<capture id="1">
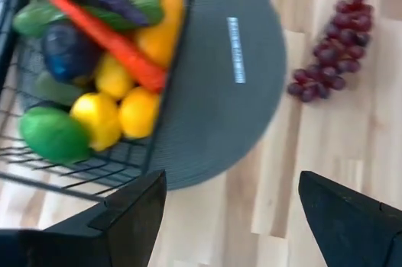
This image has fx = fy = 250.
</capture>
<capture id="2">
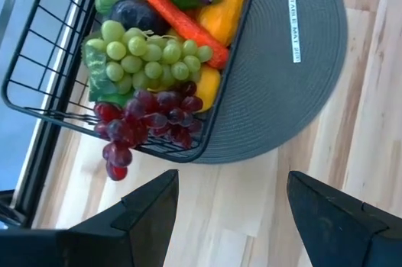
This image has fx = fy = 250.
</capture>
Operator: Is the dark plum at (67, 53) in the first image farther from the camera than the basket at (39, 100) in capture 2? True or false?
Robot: False.
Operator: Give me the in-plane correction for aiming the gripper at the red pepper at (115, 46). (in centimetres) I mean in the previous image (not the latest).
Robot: Left: 11.9 centimeters and up: 5.9 centimeters.
